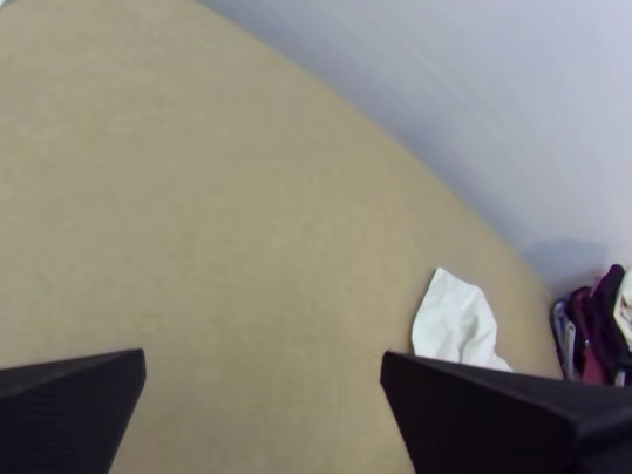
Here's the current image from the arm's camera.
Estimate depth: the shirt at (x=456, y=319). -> approx. 38.3 centimeters
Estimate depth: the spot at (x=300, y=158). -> approx. 38.6 centimeters
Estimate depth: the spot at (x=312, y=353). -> approx. 29.1 centimeters
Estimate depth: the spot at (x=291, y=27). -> approx. 48.1 centimeters
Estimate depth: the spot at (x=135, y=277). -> approx. 23.0 centimeters
